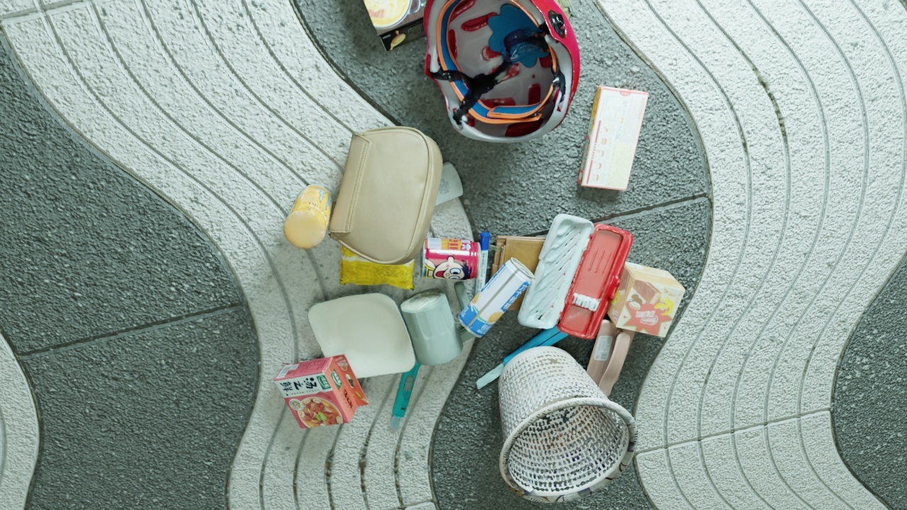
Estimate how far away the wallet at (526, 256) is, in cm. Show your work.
Endpoints: (532, 237), (509, 310)
True size ≈ 13.0 cm
Size in pixels = sqrt((532 - 509)^2 + (310 - 237)^2) = 77 px
Focal length ≈ 650 px
Depth = focal length * true size / size in pixels = 650 * 13.0 / 77 = 109.7 cm
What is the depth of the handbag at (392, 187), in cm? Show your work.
Endpoints: (405, 126), (370, 261)
True size ≈ 20.9 cm
Size in pixels = sqrt((405 - 370)^2 + (261 - 126)^2) = 139 px
Depth = focal length * true size / size in pixels = 650 * 20.9 / 139 = 97.7 cm
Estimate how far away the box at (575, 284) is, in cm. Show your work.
Endpoints: (601, 223), (563, 331)
True size ≈ 19.3 cm
Size in pixels = sqrt((601 - 563)^2 + (331 - 223)^2) = 114 px
Depth = focal length * true size / size in pixels = 650 * 19.3 / 114 = 110.0 cm
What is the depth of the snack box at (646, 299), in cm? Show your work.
Endpoints: (659, 269), (636, 332)
True size ≈ 11.4 cm
Size in pixels = sqrt((659 - 636)^2 + (332 - 269)^2) = 67 px
Depth = focal length * true size / size in pixels = 650 * 11.4 / 67 = 110.6 cm
